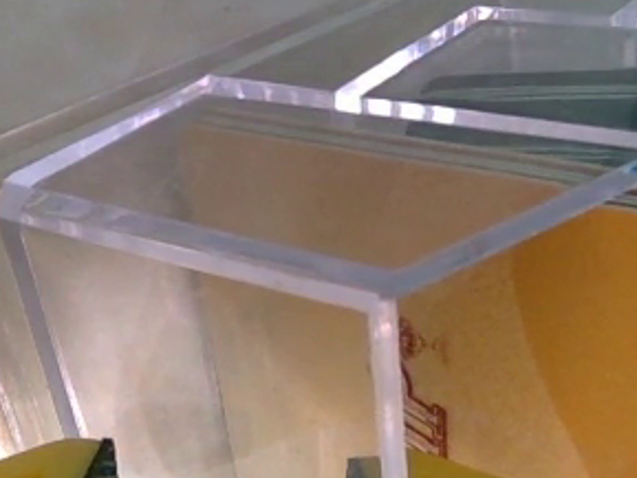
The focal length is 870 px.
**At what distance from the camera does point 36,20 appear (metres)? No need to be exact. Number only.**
0.09

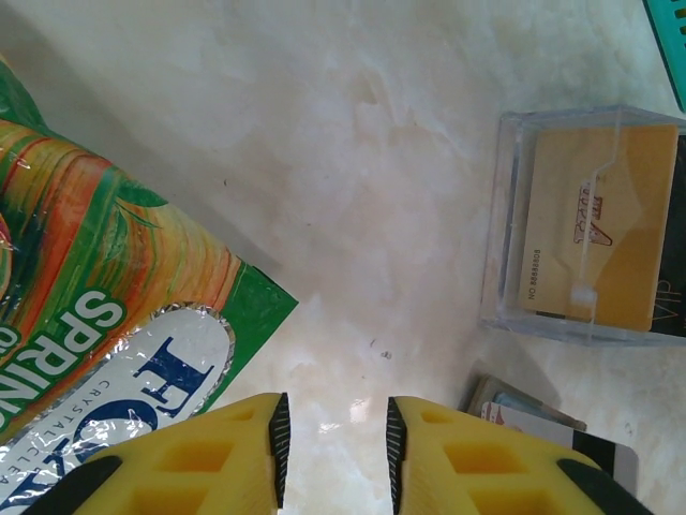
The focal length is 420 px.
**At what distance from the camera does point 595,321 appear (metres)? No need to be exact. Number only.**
0.20

